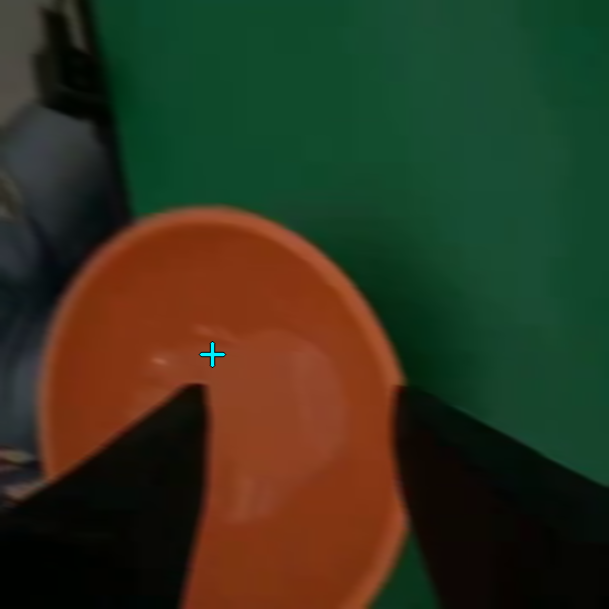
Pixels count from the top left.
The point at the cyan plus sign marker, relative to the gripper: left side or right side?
The point at the cyan plus sign marker? left.

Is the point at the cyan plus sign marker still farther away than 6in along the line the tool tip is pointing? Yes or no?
yes

